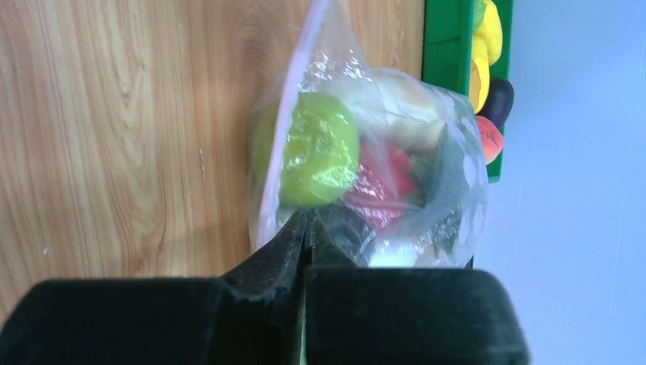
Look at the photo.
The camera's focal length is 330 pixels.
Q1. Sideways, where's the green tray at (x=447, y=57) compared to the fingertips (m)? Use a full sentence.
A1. For the fingers to line up with the green tray at (x=447, y=57), the hand should shift 0.163 m to the right.

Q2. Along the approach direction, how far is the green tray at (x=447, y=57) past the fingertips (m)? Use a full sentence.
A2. The remaining forward travel before the fingers are even with the green tray at (x=447, y=57) is 0.294 m.

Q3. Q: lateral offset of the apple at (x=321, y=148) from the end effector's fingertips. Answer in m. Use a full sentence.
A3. Relative to the jaws, the side-to-side position of the apple at (x=321, y=148) is 0.007 m to the right.

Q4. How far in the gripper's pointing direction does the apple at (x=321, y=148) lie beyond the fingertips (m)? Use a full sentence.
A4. The remaining forward travel before the fingers are even with the apple at (x=321, y=148) is 0.053 m.

